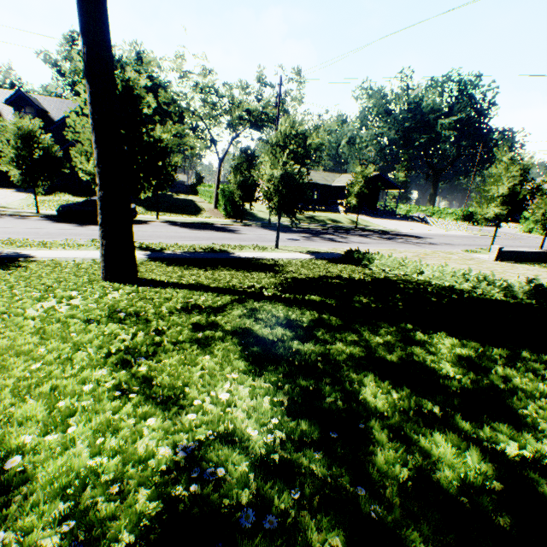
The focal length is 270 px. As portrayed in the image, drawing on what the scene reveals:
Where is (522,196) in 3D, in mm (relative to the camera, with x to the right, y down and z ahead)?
(16568, -5144, 18188)

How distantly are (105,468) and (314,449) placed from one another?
1357 millimetres

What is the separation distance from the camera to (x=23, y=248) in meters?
10.7

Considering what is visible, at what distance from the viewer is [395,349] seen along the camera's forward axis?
3451 millimetres

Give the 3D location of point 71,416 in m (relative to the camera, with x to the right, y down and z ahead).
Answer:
(-1.61, 1.14, 2.18)

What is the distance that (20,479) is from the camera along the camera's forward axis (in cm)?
162

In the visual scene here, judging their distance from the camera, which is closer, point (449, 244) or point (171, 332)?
point (171, 332)

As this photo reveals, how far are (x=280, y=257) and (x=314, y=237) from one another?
866 centimetres

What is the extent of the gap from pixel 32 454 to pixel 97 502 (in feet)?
2.13

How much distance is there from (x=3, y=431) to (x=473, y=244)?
30487 mm

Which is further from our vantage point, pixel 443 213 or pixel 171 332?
pixel 443 213

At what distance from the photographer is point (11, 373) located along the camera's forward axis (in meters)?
2.64

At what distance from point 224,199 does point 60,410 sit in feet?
89.9

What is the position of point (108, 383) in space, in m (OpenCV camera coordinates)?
(-1.60, 1.06, 2.64)

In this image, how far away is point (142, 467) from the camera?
173 centimetres

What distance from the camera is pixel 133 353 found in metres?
3.13

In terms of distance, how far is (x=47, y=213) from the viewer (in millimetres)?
20562

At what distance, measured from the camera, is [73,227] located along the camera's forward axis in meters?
16.3

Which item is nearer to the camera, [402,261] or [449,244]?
[402,261]

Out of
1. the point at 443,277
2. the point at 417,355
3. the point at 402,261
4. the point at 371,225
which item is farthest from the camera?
the point at 371,225

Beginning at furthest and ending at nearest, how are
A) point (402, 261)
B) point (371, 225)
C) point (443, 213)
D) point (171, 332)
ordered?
point (443, 213) → point (371, 225) → point (402, 261) → point (171, 332)

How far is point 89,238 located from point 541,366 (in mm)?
16813

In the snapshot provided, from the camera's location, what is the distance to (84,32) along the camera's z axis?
5.38 meters
